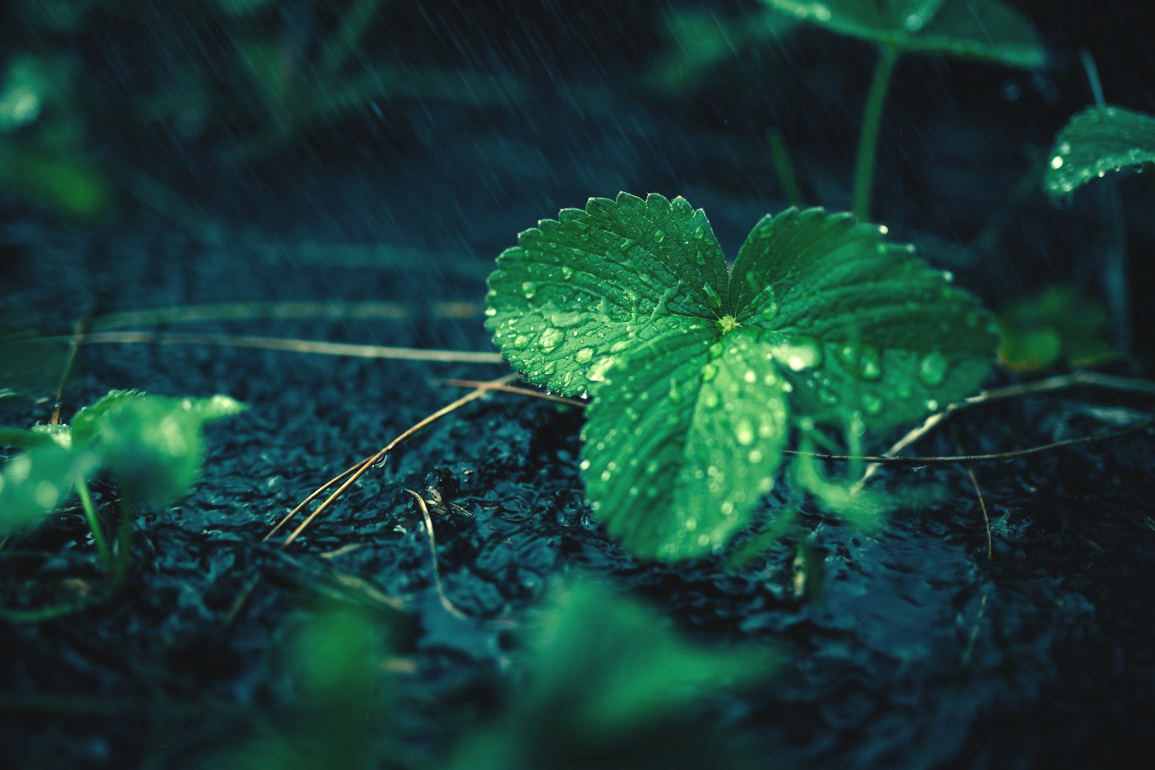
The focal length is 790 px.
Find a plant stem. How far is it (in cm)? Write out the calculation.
Location: (872, 128)
Endpoints: (858, 216), (886, 45)
Apparent span = √((886 - 858)² + (216 - 45)²) = 173 px
Physical span ≈ 4.0 cm
Distance = focal length × physical span / apparent span = 790 × 4.0 / 173 = 18.3 cm
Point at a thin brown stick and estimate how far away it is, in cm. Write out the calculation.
Location: (293, 345)
Endpoints: (89, 335), (502, 359)
Apparent span = √((502 - 89)² + (359 - 335)²) = 414 px
Physical span ≈ 9.4 cm
Distance = focal length × physical span / apparent span = 790 × 9.4 / 414 = 17.9 cm
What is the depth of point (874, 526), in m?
0.130
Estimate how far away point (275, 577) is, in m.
0.118
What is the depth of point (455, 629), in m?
0.112
